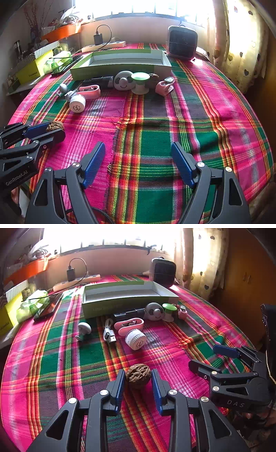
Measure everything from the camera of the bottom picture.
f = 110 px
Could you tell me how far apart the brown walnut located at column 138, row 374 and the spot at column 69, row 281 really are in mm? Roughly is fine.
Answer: 564mm
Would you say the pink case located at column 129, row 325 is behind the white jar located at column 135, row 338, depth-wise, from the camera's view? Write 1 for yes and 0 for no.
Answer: 1
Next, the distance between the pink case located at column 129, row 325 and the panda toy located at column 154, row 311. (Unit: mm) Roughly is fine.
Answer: 63mm
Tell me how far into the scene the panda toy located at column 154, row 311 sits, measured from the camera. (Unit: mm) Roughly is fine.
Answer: 207mm
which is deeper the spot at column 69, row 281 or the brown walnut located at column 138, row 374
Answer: the spot at column 69, row 281
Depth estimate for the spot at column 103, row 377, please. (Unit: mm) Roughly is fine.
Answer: 123mm
